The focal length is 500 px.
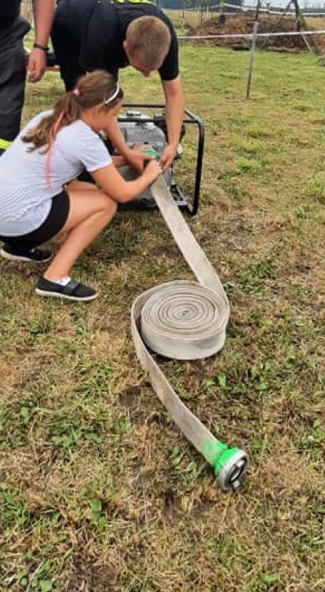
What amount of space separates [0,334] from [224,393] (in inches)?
38.2

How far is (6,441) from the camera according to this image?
1.78 metres

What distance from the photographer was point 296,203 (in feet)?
11.6

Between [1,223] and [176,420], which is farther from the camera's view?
[1,223]

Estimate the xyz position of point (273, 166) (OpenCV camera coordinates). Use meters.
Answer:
(0.97, -1.13, 4.18)

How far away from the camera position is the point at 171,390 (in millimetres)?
1811

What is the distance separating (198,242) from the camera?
2.98 m

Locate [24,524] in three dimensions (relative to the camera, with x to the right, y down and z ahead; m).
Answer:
(-0.39, 0.63, 1.56)

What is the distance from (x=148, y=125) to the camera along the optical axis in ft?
9.83

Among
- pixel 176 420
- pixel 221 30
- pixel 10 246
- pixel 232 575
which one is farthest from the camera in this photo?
pixel 221 30

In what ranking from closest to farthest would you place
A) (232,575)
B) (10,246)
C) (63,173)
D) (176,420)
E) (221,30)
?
(232,575) < (176,420) < (63,173) < (10,246) < (221,30)

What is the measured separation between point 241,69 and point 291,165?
6.81 m

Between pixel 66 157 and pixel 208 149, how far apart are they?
2.69 metres

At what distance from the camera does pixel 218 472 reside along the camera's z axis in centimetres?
162

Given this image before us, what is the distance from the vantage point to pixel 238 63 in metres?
11.1

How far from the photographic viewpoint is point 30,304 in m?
2.36

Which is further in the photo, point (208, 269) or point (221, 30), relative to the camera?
point (221, 30)

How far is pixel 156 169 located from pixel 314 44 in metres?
15.1

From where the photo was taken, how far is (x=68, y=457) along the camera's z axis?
1.73m

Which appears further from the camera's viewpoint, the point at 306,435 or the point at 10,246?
the point at 10,246

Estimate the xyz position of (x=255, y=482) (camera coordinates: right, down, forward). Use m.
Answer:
(0.30, 0.57, 1.70)

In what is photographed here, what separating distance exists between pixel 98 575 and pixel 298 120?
5470 mm

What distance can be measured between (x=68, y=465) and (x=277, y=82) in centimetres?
841
